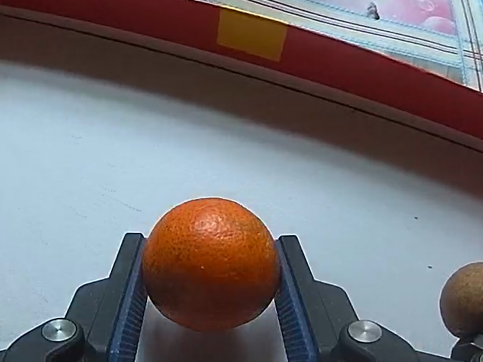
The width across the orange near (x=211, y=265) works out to 3.4 cm.
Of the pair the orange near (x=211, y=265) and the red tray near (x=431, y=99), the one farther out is the red tray.
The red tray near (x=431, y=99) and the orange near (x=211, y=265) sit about 10.6 cm from each other.
